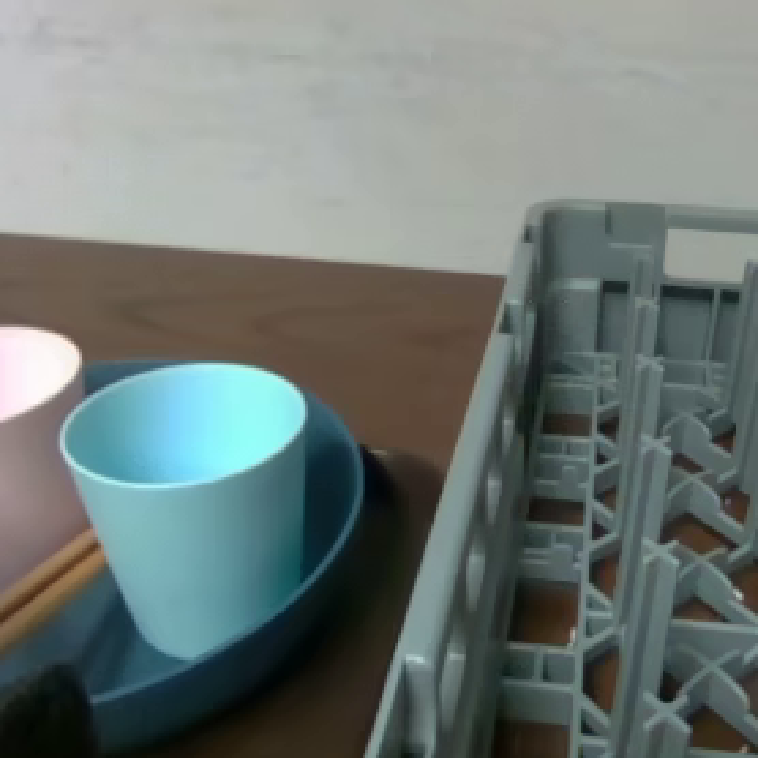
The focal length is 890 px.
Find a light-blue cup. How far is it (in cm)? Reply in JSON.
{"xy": [186, 437], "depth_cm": 31.4}
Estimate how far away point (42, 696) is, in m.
0.087
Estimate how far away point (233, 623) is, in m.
0.292
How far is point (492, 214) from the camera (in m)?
0.596
